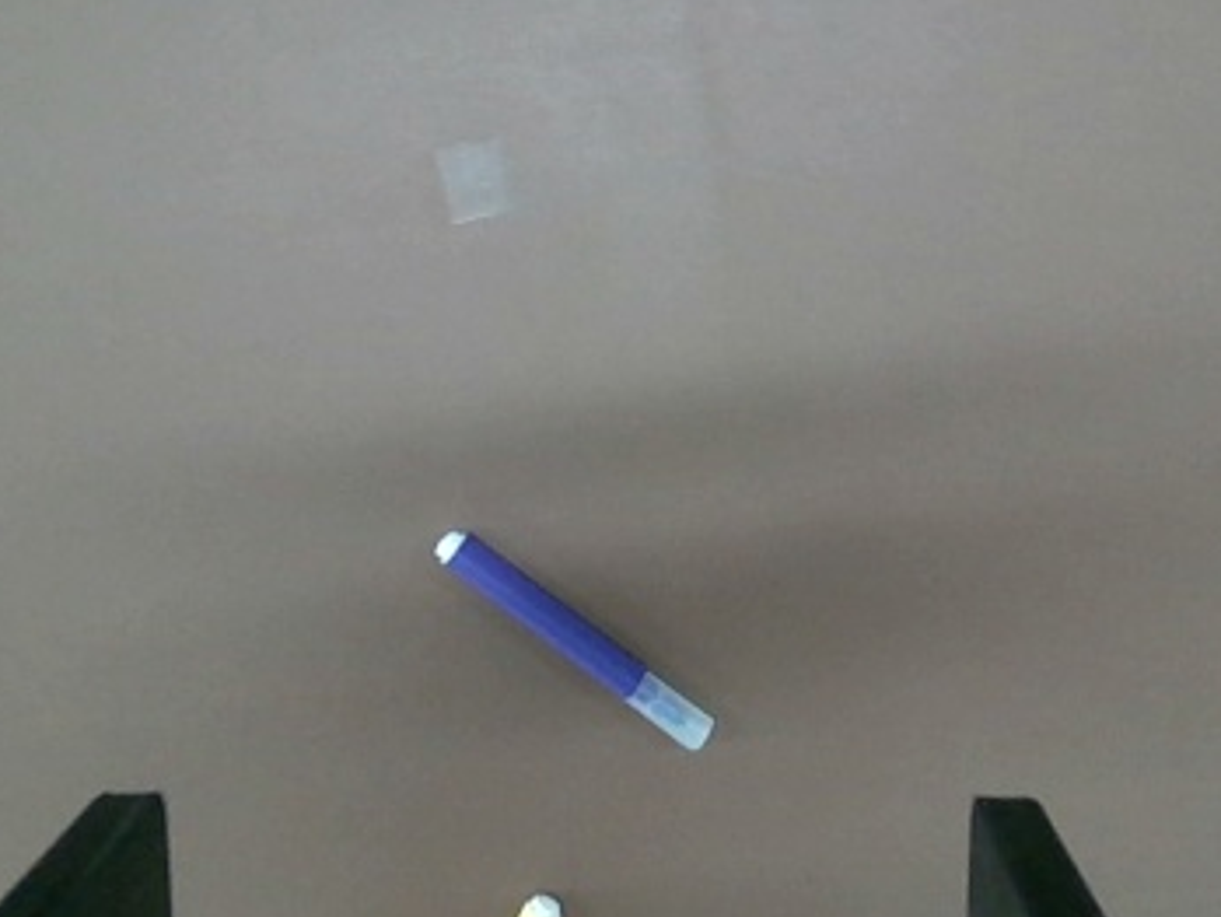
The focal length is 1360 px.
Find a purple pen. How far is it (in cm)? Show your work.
Pixel: (463, 554)
Edge pixels: (446, 539), (705, 737)
Size in the image = √((705 − 446)² + (737 − 539)²) = 326 px
Actual size ≈ 13.3 cm
Depth = focal length × actual size ÷ size in the image = 1360 × 13.3 ÷ 326 = 55.5 cm
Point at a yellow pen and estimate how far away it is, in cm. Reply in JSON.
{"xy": [544, 915], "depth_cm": 55.3}
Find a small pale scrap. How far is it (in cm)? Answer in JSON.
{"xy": [474, 169], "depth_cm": 53.1}
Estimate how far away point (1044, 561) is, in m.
0.551
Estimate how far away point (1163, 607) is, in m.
0.554
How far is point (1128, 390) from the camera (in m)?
0.545
